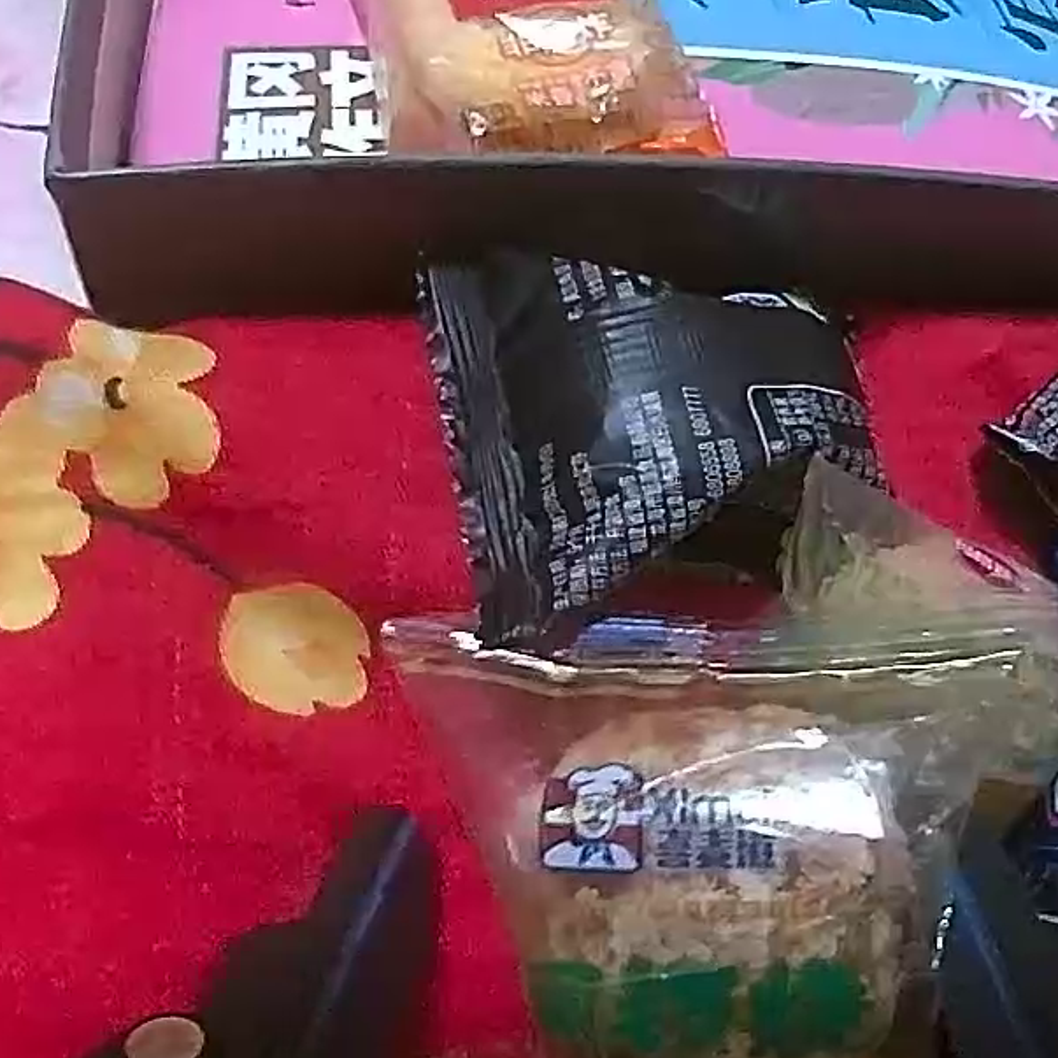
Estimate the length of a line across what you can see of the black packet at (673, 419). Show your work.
Real size ≈ 4.8 cm
Opposite edges: (453, 460), (858, 386)
Size in the image = √((858 - 453)² + (460 - 386)²) = 412 px
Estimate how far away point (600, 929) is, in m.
0.098
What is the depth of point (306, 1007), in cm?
7.8
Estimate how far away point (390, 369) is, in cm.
13.0
